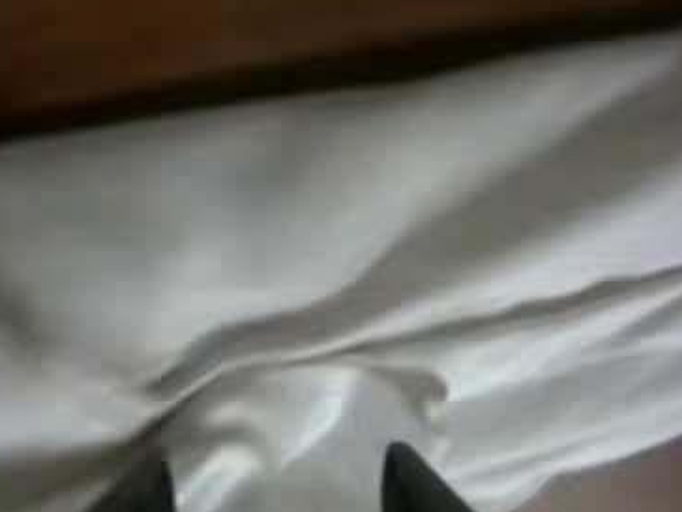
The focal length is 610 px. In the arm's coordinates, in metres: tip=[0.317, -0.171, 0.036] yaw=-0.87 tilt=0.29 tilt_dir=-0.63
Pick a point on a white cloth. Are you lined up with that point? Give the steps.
White cloth: at (503, 261)
Where the gripper would land: (221, 331)
Gap right in the picture ≈ 0.070 m
Gap up in the picture ≈ 0.010 m
Picture right, in the arm's axes = (cos(yaw), sin(yaw)) = (cos(-0.87), sin(-0.87)) = (0.645, -0.764)
Picture up, in the arm's axes = (-sin(yaw), cos(yaw)) = (0.764, 0.645)
Move = gap right × picture right + gap up × picture up = 0.070 × (0.645, -0.764) + 0.010 × (0.764, 0.645) = (0.053, -0.047) m
Target = tip + move = (0.317, -0.171) + (0.053, -0.047) = (0.370, -0.218) m
Length of the move = √(0.053² + (-0.047)²) = 0.071 m
Lined up (within 0.02 m)? 0.071 ≥ 0.02, so no
